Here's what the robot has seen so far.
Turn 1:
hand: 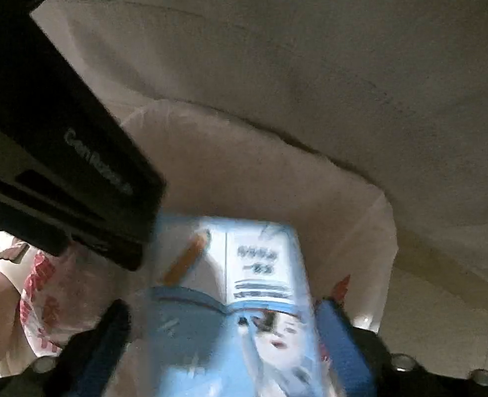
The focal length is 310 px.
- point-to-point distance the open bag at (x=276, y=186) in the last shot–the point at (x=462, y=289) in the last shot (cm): 39.7
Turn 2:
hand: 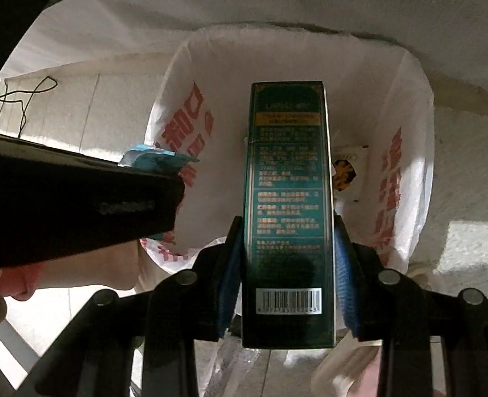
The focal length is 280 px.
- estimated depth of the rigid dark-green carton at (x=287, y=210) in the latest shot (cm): 11.0
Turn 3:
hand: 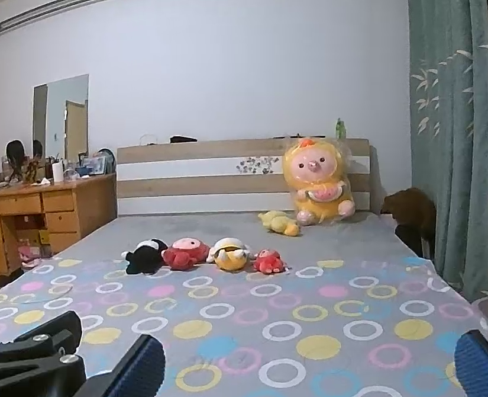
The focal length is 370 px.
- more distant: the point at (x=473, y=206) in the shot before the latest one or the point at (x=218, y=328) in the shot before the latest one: point at (x=473, y=206) in the shot before the latest one
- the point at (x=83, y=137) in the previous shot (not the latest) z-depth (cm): 56.1
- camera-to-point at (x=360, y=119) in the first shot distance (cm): 14.3
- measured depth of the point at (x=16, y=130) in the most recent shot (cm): 271.0
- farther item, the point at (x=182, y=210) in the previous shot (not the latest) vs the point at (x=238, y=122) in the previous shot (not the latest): point at (x=238, y=122) in the previous shot (not the latest)
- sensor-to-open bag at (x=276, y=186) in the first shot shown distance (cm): 24.6
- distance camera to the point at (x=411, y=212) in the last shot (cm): 188.7
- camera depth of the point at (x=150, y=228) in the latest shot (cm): 217.7
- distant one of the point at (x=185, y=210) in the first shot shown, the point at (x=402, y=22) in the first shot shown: point at (x=185, y=210) in the first shot shown
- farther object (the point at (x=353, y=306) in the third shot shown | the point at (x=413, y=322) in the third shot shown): point at (x=353, y=306) in the third shot shown
